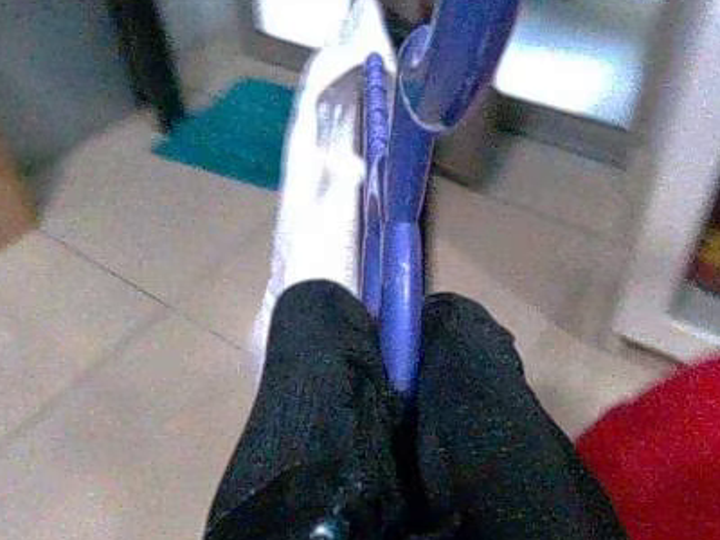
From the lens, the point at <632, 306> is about 94.9 cm away.
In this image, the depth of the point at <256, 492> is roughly 6.0 cm.
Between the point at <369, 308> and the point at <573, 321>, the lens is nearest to the point at <369, 308>.
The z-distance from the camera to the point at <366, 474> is 6.1 cm.
